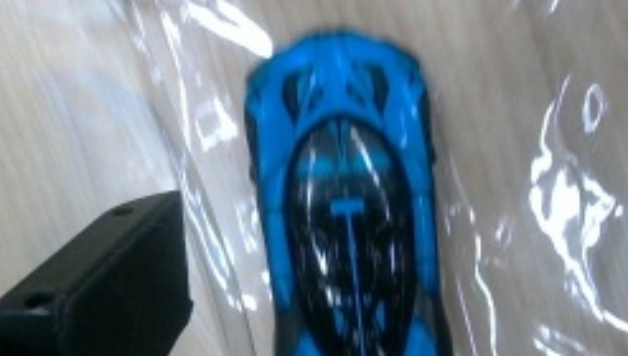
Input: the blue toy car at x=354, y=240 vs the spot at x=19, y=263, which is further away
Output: The spot at x=19, y=263, by depth.
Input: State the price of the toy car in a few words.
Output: Can't tell from the photo
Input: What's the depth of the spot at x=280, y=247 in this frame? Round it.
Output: The depth is 8 inches.
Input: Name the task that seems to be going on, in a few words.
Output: Possibly picking up a toy car
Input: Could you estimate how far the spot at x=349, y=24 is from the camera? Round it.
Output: Depth: 9 inches.
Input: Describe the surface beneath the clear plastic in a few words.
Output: Light wood-look surface
